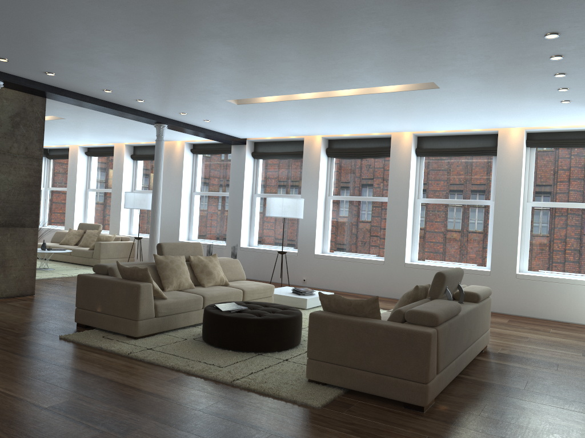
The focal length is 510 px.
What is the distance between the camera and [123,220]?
13.0 m

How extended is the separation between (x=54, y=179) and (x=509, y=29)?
13971 millimetres

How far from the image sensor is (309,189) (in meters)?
10.1

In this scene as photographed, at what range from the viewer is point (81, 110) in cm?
870

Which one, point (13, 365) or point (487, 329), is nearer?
point (13, 365)

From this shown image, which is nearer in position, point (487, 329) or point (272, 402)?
point (272, 402)

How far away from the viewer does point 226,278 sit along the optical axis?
6.90 metres

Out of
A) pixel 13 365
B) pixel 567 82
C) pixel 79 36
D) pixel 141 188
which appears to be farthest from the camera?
pixel 141 188

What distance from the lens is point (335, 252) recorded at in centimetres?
1017

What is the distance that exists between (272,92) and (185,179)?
5.82 metres

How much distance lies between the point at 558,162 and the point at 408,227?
2.63 m

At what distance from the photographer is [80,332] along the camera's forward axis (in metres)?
5.32

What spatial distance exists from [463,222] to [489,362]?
4.13 meters

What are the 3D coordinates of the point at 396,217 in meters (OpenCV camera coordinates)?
(1.89, -0.04, 9.19)

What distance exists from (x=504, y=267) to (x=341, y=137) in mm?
3844

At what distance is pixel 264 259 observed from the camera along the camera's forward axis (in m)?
10.6

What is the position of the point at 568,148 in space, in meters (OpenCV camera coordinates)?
(4.44, -1.14, 8.15)

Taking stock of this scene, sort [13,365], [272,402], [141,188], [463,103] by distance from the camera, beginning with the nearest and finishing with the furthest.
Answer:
[272,402] → [13,365] → [463,103] → [141,188]

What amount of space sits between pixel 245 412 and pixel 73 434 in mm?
1088

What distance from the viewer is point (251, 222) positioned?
36.9 feet

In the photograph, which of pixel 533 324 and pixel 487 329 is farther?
pixel 533 324

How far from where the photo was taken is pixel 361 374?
152 inches

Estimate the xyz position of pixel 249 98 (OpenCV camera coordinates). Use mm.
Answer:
(-634, -1767, 7443)
